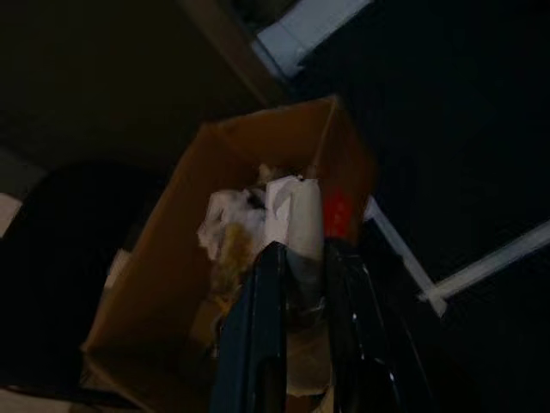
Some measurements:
**Estimate how far from the lens point (244, 249) is. Reply in plain English.**
From where the picture was taken, point (244, 249) is about 478 mm away.

**Say the depth of point (415, 237). Reply in plain English.**
The estimated depth of point (415, 237) from the camera is 852 mm.

**How far does the camera sit from point (357, 321)? Reply in plain English.**
From the lens, point (357, 321) is about 69 mm away.

**Which is more close to camera, point (454, 134) or point (137, 284)? Reply in plain English.**
Of point (137, 284) and point (454, 134), the one nearer the lens is point (137, 284).

**Checking: how far is point (436, 295) from my camera right now? Reply in plain English.**
Point (436, 295) appears at a camera distance of 760 mm.

**How far is point (408, 291) from where the picture was taken? Reply in plain English.**
From where the picture was taken, point (408, 291) is about 796 mm away.

**Next, the distance between point (415, 237) and point (244, 249). Reply in plain English.**
Straight-line distance, point (415, 237) to point (244, 249): 532 mm.

